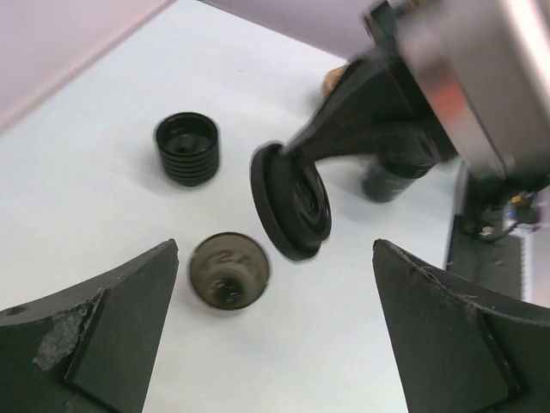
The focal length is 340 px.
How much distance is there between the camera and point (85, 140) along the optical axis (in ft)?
1.730

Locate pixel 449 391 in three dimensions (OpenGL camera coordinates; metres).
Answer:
(0.044, -0.046, -0.084)

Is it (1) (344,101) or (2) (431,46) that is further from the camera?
(1) (344,101)

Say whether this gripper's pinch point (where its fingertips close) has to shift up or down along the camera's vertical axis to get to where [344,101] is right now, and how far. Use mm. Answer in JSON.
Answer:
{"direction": "up", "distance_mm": 71}

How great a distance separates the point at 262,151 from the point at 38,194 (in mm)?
407

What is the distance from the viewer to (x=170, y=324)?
16.16 inches

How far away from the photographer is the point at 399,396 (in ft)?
1.339

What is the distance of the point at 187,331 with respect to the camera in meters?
0.409

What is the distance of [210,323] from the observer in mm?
418

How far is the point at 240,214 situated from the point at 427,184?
0.336 m

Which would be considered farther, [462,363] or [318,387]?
[318,387]

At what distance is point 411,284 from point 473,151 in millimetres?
59

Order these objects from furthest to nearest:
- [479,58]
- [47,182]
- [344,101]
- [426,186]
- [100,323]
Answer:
[426,186] > [47,182] > [344,101] > [479,58] > [100,323]

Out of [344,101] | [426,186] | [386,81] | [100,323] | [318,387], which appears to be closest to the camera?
[100,323]

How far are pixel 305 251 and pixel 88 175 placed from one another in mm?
407

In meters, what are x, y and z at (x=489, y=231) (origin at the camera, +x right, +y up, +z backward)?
(0.346, -0.036, -0.544)

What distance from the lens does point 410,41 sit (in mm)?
116

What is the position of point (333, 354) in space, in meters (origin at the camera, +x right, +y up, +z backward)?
(0.069, -0.183, -0.422)

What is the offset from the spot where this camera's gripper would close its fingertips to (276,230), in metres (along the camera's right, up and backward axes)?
(0.001, 0.004, -0.066)

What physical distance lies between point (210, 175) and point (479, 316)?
461 mm

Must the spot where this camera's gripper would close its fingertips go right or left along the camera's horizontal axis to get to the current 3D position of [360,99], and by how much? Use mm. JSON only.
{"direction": "right", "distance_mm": 41}

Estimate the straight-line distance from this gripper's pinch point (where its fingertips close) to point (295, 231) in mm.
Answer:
75

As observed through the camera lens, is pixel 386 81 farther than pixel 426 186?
No

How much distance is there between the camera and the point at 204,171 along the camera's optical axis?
1.594 feet

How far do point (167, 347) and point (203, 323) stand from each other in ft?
0.159

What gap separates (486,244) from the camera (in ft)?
1.768

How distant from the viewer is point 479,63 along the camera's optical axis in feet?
0.360
